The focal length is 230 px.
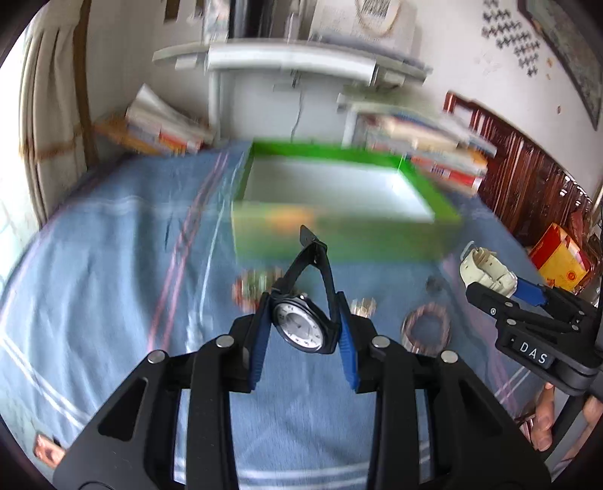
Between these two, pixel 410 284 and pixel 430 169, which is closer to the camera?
pixel 410 284

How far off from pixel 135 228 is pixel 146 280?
0.323 feet

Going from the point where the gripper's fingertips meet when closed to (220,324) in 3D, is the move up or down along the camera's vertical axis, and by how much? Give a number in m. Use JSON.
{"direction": "down", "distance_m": 0.042}

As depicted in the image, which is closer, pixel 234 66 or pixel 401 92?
pixel 234 66

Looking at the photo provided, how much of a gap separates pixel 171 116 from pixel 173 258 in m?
0.347

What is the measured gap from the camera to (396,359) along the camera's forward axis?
0.207ft

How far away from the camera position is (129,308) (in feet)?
0.589

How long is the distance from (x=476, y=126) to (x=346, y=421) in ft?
2.938

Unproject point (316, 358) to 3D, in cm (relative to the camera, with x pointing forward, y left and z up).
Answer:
(17.8, -1.3, -10.1)

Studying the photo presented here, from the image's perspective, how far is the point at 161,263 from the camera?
23.0cm

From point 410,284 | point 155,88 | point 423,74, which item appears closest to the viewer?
point 410,284

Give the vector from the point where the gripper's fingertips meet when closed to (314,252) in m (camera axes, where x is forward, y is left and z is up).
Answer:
(0.024, -0.009, 0.026)

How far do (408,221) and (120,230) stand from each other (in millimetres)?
373

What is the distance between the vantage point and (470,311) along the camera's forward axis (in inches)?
8.66

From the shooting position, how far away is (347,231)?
0.230 m

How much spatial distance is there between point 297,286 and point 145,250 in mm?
191

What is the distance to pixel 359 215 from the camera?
0.216 metres

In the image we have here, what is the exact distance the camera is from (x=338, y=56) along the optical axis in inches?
9.76

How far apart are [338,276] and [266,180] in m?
0.207

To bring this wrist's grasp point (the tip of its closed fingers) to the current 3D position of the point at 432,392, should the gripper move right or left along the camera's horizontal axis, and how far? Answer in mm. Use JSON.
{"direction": "right", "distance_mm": 43}

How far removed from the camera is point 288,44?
237 millimetres

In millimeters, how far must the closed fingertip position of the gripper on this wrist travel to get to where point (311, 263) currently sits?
29

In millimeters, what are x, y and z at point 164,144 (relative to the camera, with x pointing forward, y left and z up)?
(419, 303, 210)

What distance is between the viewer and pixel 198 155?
43.6 centimetres

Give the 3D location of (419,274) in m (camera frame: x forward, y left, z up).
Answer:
(0.261, -0.148, -0.045)

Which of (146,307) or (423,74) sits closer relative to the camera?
(146,307)

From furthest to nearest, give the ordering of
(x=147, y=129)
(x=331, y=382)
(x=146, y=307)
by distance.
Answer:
(x=147, y=129) > (x=146, y=307) > (x=331, y=382)
